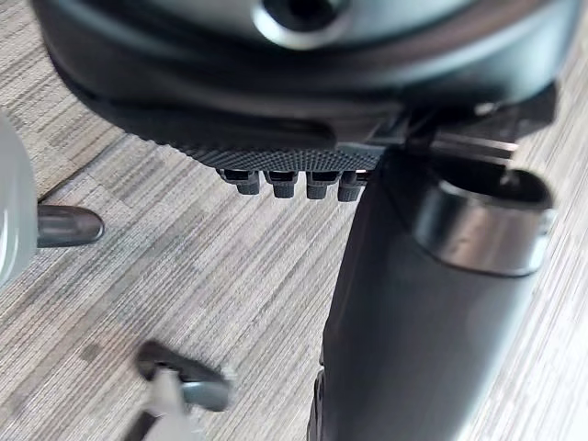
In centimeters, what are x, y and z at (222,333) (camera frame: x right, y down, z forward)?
(-18.3, 21.6, 60.7)

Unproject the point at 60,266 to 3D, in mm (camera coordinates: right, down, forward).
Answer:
(-451, 58, 504)

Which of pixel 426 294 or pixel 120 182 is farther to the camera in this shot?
pixel 120 182

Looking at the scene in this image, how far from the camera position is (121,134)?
1.758 feet

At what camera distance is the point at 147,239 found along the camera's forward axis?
55.3 centimetres

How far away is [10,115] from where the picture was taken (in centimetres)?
47.4

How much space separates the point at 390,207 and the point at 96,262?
0.633 meters

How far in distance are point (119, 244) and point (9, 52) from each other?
39.2 centimetres

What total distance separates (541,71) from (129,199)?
24.85 inches

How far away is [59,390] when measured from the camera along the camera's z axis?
1.659ft

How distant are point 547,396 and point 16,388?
1.646 meters

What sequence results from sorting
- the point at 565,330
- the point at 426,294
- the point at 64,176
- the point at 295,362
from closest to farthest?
1. the point at 426,294
2. the point at 64,176
3. the point at 295,362
4. the point at 565,330

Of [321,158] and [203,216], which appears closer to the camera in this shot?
[321,158]

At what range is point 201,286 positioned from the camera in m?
0.590

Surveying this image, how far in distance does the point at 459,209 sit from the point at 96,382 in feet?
2.318

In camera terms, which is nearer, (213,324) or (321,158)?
(321,158)

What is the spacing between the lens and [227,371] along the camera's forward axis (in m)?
0.612

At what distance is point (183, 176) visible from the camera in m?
0.575

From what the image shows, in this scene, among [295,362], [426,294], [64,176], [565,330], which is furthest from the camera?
[565,330]

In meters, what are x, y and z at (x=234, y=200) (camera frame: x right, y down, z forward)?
(-0.158, -0.077, 0.612)

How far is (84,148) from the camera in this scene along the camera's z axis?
515 mm

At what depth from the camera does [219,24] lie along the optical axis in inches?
1.36

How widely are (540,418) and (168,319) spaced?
1425mm
